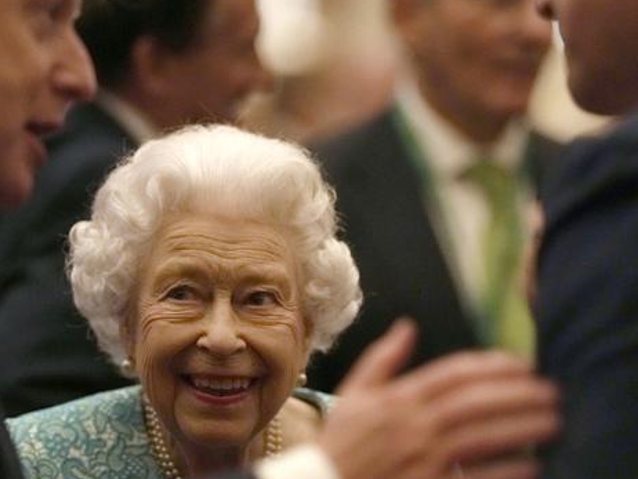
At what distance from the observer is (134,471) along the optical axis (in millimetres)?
3329

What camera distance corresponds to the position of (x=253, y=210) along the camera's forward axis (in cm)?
327

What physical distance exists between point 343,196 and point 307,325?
3.54 ft

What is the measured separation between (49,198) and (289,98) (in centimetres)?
501

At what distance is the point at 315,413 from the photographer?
11.4 feet

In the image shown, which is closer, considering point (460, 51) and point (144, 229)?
point (144, 229)

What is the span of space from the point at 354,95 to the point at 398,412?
272 inches

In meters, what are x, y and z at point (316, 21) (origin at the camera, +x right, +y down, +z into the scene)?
(-0.01, -1.50, 13.08)

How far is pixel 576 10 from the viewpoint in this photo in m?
2.26

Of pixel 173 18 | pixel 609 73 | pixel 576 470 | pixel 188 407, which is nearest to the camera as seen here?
pixel 576 470

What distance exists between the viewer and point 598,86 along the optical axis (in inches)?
92.2

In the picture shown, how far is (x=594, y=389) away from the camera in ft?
6.06

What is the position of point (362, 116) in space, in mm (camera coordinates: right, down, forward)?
(193, -546, 8445)

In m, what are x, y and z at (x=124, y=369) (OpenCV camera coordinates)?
(-0.35, 0.23, 3.42)

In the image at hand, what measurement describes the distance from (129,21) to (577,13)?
2.25 metres

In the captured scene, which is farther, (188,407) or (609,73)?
(188,407)

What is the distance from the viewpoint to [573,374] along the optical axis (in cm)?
188

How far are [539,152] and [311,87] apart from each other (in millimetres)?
4240

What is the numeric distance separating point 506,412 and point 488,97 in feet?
9.72

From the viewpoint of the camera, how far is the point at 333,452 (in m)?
2.07

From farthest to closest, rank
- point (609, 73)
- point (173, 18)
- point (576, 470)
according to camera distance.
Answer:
point (173, 18), point (609, 73), point (576, 470)

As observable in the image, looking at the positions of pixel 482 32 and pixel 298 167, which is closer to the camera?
pixel 298 167

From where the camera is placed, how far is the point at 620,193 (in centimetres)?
187
